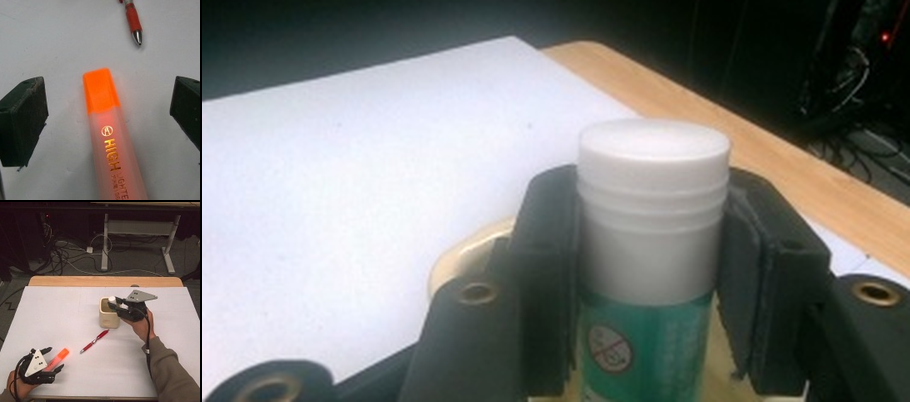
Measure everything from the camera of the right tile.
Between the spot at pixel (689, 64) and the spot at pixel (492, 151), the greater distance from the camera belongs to the spot at pixel (689, 64).
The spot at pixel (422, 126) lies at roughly 394 millimeters from the camera.
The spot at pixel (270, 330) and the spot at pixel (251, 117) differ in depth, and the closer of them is the spot at pixel (270, 330).
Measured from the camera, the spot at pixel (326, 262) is 282 millimeters away.
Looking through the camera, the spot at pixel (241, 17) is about 626 millimeters away.
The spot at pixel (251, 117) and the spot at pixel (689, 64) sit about 1219 millimeters from each other.
